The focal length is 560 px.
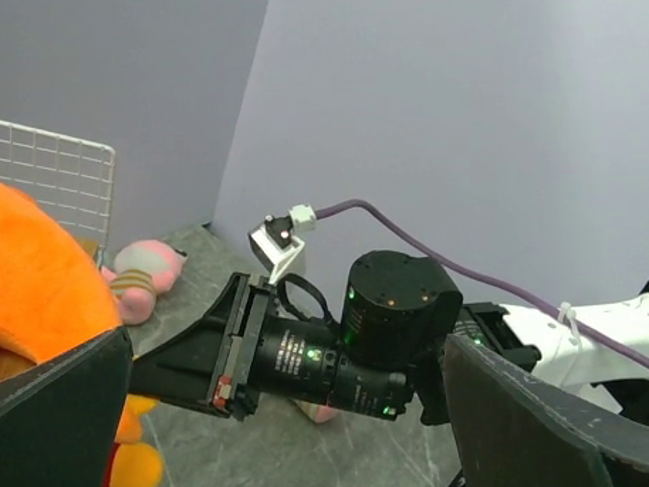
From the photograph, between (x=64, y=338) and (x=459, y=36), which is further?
(x=459, y=36)

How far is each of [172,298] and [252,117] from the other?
37.9 cm

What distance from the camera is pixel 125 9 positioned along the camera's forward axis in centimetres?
77.8

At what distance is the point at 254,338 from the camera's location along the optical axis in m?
0.37

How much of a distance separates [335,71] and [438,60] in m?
0.18

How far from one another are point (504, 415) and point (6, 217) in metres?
0.23

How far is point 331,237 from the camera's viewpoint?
1.04 meters

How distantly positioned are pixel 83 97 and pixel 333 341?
0.61 metres

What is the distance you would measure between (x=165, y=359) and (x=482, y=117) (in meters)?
0.62

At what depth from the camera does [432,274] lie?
346 mm

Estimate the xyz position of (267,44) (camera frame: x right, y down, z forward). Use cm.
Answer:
(-10.2, -35.5, 101.4)

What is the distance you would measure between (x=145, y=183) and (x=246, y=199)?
0.721 feet

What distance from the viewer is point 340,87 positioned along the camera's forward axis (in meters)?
0.95

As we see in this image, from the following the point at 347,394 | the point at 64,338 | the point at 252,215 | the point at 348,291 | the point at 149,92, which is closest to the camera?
the point at 64,338

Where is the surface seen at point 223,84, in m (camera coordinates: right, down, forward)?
(-0.182, -0.285, 1.013)

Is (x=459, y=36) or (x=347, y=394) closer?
(x=347, y=394)

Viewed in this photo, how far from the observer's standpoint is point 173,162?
102.3 centimetres

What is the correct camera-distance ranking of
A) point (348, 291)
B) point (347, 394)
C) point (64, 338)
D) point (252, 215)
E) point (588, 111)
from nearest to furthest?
1. point (64, 338)
2. point (348, 291)
3. point (347, 394)
4. point (588, 111)
5. point (252, 215)

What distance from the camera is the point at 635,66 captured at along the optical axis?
2.306ft

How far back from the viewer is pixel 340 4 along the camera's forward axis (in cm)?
91.3

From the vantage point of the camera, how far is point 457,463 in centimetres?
86.2

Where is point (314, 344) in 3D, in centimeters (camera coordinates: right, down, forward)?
(-0.7, 7.0, 38.0)

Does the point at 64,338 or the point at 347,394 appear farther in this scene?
the point at 347,394
